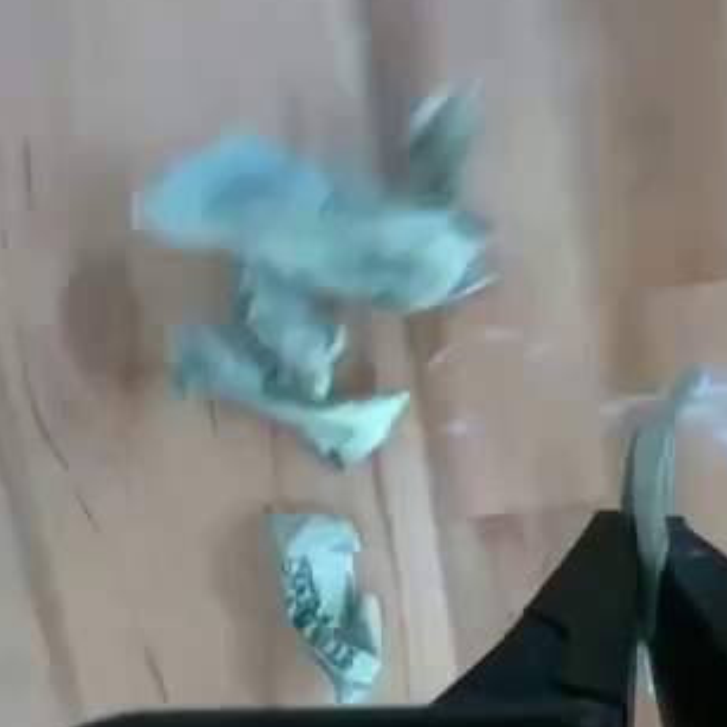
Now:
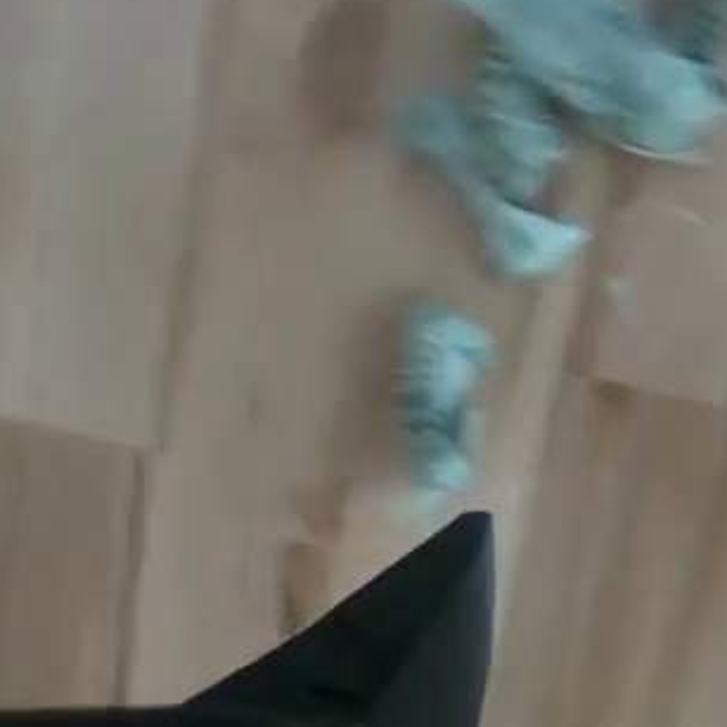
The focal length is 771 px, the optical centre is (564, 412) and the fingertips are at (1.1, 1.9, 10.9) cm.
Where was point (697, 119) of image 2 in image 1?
[461, 264]
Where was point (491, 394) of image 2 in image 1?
[374, 578]
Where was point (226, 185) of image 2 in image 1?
[39, 476]
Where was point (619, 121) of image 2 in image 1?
[385, 296]
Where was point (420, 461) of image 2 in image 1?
[329, 668]
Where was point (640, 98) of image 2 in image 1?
[398, 260]
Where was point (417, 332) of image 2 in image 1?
[283, 548]
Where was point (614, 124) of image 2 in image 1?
[382, 299]
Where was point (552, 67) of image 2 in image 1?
[302, 268]
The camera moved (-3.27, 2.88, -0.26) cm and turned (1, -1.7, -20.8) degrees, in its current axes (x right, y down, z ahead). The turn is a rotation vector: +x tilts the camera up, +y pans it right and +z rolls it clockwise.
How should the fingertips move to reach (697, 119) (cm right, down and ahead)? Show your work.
Same point in image 1: (461, 264)
Lens distortion: small
With the camera's turn undone = (461, 264) rotated by (-1, 1.7, 20.8) degrees = (540, 255)
Parallax in x = 540 − 697 = -157 px
Pixels from centre = 540 − 564 = -24 px
Depth = (focal length × move right − pixels from centre × move ahead) / parallax = (771 × (-3.27) − (-24) × (-0.26)) / (-157) = (-2521.17 − 6.24) / (-157) = -2527.41 / (-157) = 16.1 cm
Right of the camera = (x − centre x) × depth / focal length = (697 − 564) × 16.1 / 771 = 2.8 cm
Down from the camera = (y − centre y) × depth / focal length = (119 − 412) × 16.1 / 771 = -6.1 cm
From the fingertips = (right, down, depth) − fingertips = (2.8, -6.1, 16.1) − (1.1, 1.9, 10.9) = (1.7, -8.0, 5.2) cm
Between the fingers? no
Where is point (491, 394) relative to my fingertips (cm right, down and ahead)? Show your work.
Same point in image 1: (374, 578)
Lens distortion: small
With the camera's turn undone = (374, 578) rotated by (-1, 1.7, 20.8) degrees = (348, 517)
Parallax in x = 348 − 491 = -143 px
Pixels from centre = 348 − 564 = -216 px
Depth = (focal length × move right − pixels from centre × move ahead) / parallax = (771 × (-3.27) − (-216) × (-0.26)) / (-143) = (-2521.17 − 56.16) / (-143) = -2577.33 / (-143) = 18.0 cm
Right of the camera = (x − centre x) × depth / focal length = (491 − 564) × 18.0 / 771 = -1.7 cm
Down from the camera = (y − centre y) × depth / focal length = (394 − 412) × 18.0 / 771 = -0.4 cm
From the fingertips = (right, down, depth) − fingertips = (-1.7, -0.4, 18.0) − (1.1, 1.9, 10.9) = (-2.8, -2.3, 7.1) cm
Between the fingers? no
